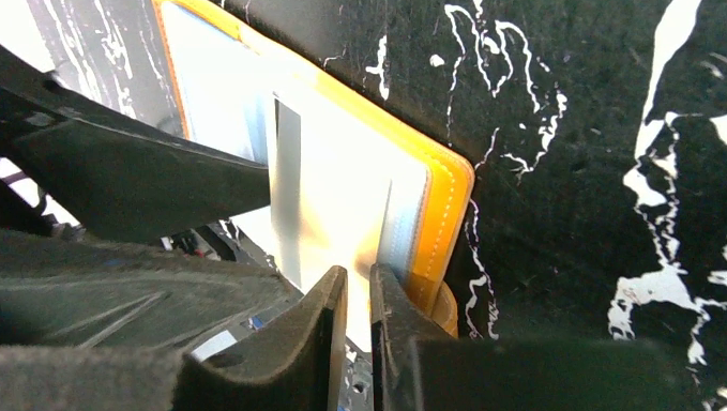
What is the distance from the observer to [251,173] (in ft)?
0.576

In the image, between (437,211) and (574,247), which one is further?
(437,211)

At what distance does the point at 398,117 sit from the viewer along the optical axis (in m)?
0.124

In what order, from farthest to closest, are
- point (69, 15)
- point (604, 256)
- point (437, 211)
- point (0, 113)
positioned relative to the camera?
1. point (69, 15)
2. point (0, 113)
3. point (437, 211)
4. point (604, 256)

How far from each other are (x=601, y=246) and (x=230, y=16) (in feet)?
0.463

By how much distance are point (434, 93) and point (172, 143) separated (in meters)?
0.098

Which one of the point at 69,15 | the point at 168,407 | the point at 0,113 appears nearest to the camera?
the point at 168,407

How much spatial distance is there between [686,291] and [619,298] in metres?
0.013

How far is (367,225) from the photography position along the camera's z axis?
0.475ft

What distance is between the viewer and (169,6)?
190 millimetres

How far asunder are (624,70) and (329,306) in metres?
0.079

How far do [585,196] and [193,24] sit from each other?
0.155 m

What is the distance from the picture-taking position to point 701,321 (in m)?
0.083

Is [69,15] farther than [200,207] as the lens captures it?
Yes

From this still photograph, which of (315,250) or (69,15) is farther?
(69,15)

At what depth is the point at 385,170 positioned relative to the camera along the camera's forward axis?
128 millimetres

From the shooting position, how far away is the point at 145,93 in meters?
0.291

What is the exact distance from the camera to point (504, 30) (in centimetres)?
9.1

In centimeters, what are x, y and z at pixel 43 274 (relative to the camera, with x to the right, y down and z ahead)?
(-7.7, 1.7, 11.3)

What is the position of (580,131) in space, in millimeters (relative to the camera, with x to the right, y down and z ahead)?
(41, -14, 87)

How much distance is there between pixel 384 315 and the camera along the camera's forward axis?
97mm

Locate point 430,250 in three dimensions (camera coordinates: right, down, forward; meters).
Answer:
(0.019, 0.013, 0.129)

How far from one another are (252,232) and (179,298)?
92 mm
